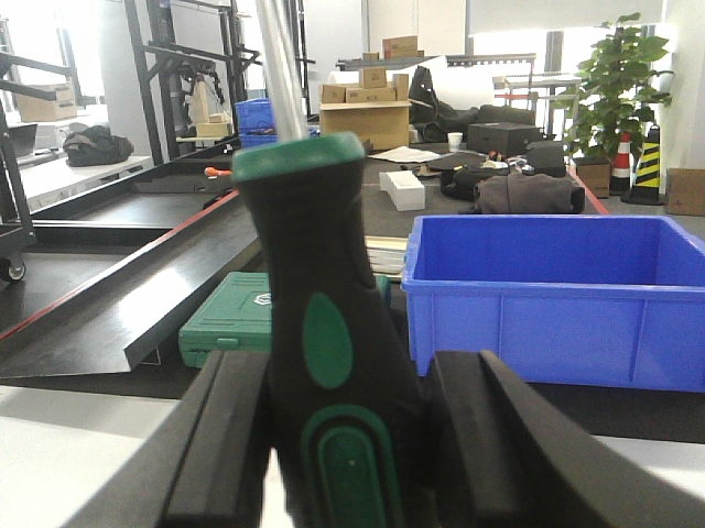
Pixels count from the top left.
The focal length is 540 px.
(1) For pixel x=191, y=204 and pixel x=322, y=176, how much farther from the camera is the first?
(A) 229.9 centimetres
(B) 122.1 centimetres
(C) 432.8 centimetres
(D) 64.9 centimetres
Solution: (A)
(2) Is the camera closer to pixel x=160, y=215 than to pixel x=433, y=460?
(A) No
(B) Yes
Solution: (A)
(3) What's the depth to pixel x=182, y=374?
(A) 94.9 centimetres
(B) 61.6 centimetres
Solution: (A)
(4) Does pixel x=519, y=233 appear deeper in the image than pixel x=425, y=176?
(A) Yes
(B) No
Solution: (B)
